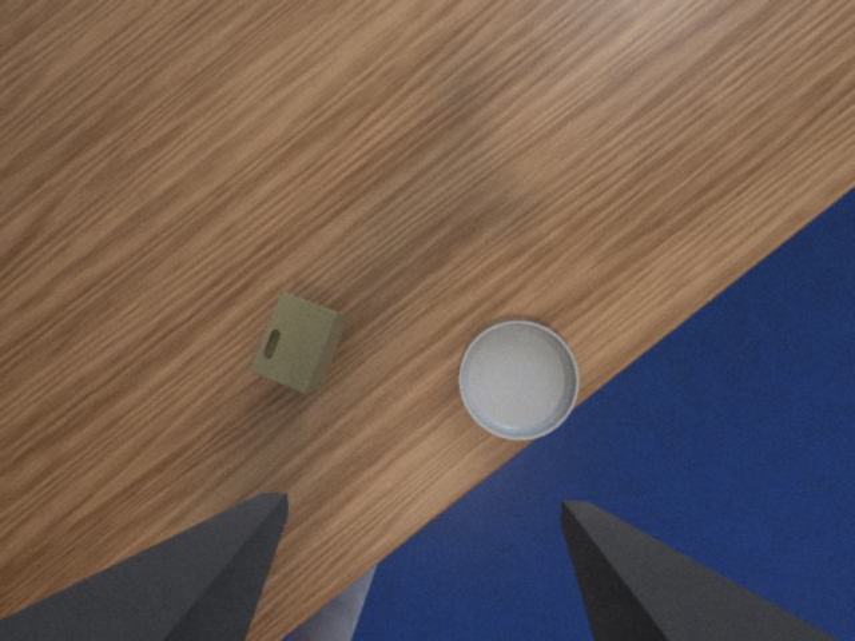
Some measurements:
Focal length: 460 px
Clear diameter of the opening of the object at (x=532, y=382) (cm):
10 centimetres
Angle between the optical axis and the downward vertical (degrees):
5 degrees
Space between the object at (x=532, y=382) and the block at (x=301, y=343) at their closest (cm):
11 centimetres
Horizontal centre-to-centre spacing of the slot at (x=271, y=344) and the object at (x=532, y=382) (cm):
21 centimetres
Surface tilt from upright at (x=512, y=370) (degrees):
90 degrees
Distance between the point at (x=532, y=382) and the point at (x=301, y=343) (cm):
20 centimetres
